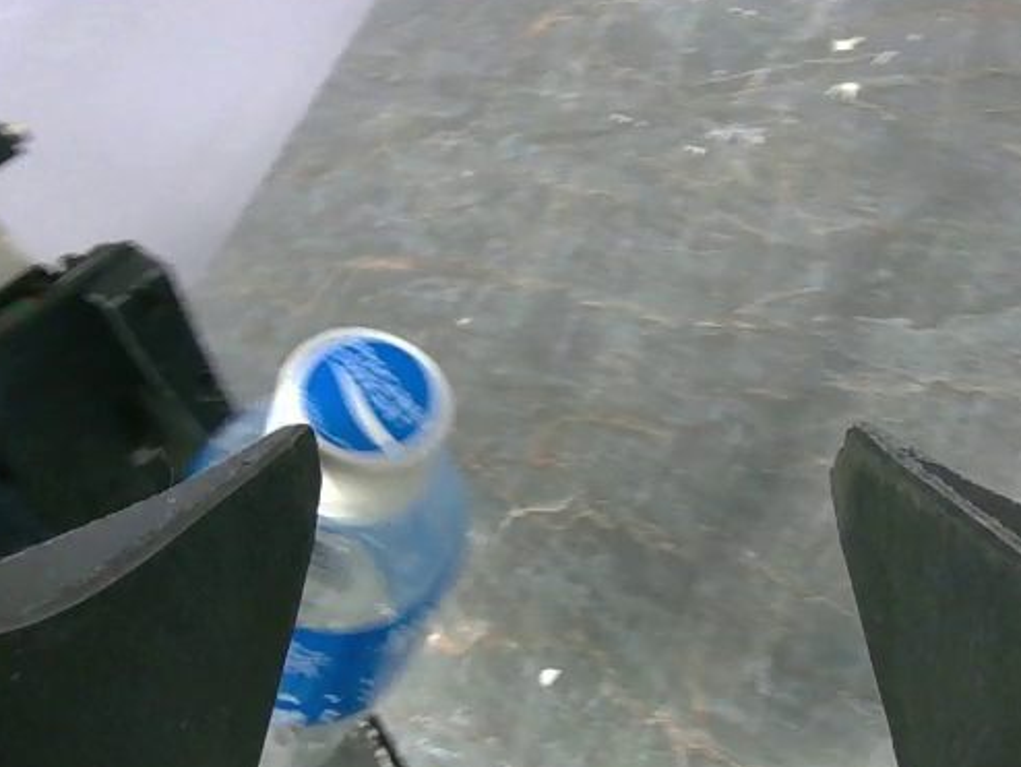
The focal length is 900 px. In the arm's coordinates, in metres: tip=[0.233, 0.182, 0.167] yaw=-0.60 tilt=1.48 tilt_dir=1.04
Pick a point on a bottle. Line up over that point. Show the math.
Bottle: pixel (360, 387)
Spot straight below the gripper: (931, 630)
Offset right in the picture ≈ -0.032 m
Offset up in the picture ≈ 0.012 m
Picture right, in the arm's axes = (cos(yaw), sin(yaw)) = (cos(-0.60), sin(-0.60)) = (0.825, -0.565)
Picture up, in the arm's axes = (-sin(yaw), cos(yaw)) = (0.565, 0.825)
Move = offset right × picture right + offset up × picture up = -0.032 × (0.825, -0.565) + 0.012 × (0.565, 0.825) = (-0.020, 0.028) m
Goal = tip + move = (0.233, 0.182) + (-0.020, 0.028) = (0.213, 0.210) m
Distance to move = √((-0.020)² + 0.028²) = 0.034 m
Lined up to begin with (within 0.02 m)? 0.034 ≥ 0.02, so no
